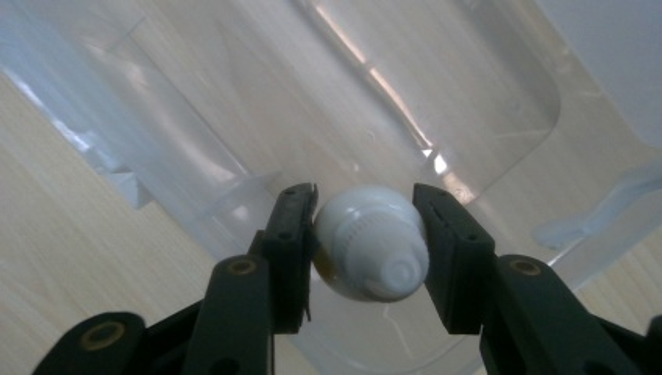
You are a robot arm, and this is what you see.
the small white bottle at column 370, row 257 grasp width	3 cm
